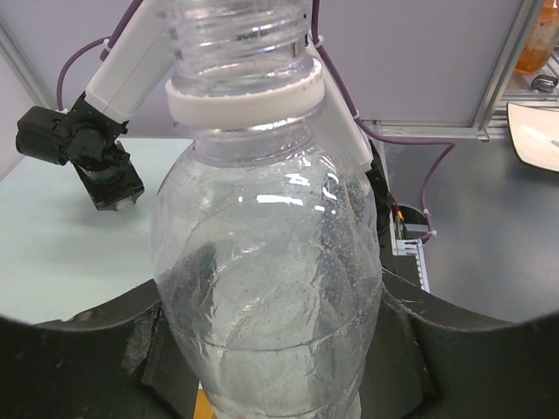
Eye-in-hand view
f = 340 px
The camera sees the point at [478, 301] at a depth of 48.3 cm.
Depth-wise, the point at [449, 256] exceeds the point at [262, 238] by 46.8 cm.
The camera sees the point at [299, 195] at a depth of 7.0 cm.
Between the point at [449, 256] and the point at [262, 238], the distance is 54.3 cm.
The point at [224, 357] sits 7.2 cm from the camera.
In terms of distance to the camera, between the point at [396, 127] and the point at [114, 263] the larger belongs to the point at [396, 127].
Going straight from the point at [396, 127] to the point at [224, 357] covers 77.1 cm.
